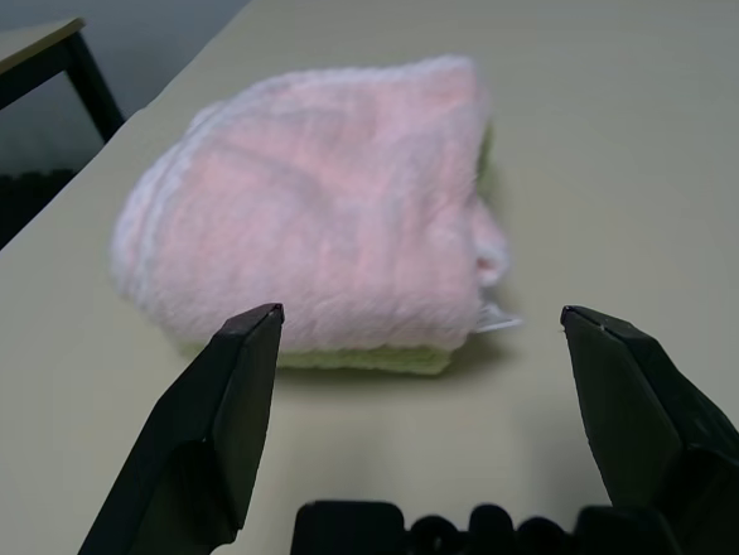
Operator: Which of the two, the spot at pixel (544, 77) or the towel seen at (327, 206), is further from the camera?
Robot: the spot at pixel (544, 77)
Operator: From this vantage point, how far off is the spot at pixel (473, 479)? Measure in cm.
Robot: 16.9 cm
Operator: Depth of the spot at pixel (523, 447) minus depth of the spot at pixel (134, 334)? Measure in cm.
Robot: -7.8 cm
